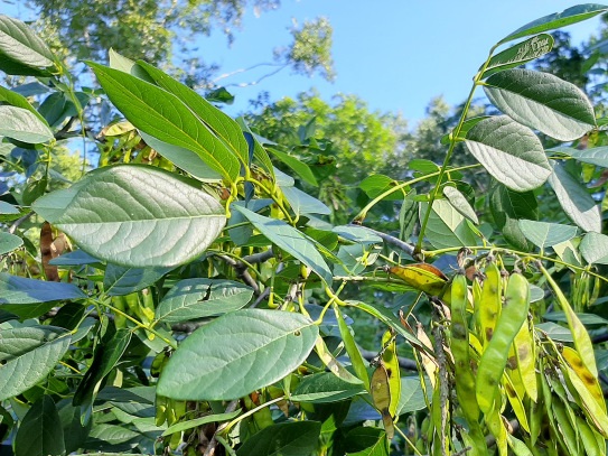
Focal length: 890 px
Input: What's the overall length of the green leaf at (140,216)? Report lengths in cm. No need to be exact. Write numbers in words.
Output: seven centimetres
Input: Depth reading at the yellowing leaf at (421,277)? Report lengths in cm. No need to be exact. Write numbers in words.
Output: thirty-eight centimetres
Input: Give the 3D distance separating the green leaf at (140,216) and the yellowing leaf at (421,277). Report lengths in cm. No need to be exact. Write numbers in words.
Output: twelve centimetres
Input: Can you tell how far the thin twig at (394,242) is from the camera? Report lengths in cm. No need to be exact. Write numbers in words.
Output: forty-five centimetres
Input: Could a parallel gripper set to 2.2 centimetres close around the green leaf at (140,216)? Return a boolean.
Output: false
